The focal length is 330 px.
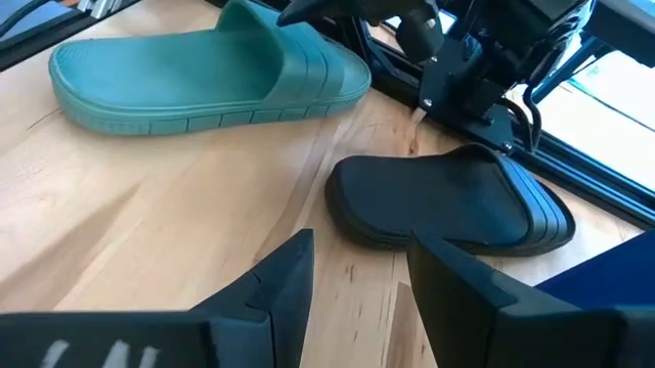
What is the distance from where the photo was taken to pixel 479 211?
30.0 centimetres

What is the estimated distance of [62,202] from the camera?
8.14 inches

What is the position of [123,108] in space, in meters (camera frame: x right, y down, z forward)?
(-0.146, -0.054, 0.232)

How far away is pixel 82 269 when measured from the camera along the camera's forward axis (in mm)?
189

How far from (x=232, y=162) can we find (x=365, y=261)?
137 mm

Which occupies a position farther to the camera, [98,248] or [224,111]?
[224,111]

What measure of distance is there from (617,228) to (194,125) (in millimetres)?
530

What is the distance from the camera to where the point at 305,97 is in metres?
0.308

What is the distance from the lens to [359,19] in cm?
39.9

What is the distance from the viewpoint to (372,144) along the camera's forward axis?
358 millimetres

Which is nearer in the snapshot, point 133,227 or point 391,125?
point 133,227

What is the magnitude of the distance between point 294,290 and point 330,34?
0.408 metres

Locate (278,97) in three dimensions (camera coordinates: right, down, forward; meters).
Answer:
(-0.045, -0.078, 0.293)

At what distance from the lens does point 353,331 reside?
228 millimetres

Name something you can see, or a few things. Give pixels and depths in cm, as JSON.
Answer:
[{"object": "black slide", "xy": [449, 199], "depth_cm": 30.2}, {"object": "sage green slide", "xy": [205, 66], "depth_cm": 29.5}]

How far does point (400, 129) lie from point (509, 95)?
15.6cm

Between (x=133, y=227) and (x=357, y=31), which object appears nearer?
(x=133, y=227)

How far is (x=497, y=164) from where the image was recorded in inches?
13.17
